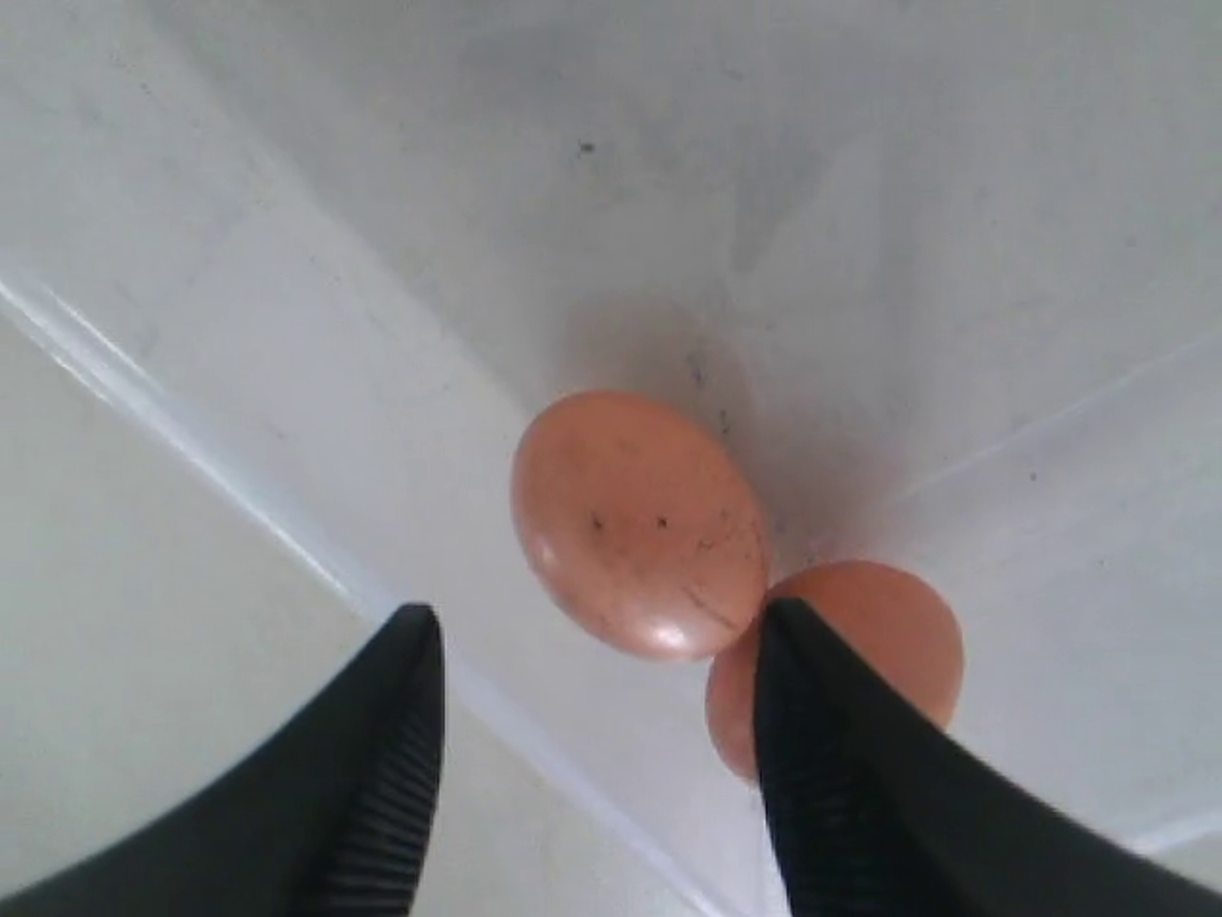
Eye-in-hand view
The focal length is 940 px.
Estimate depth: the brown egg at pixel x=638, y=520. 0.155 metres
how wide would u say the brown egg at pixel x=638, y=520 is 0.039 metres
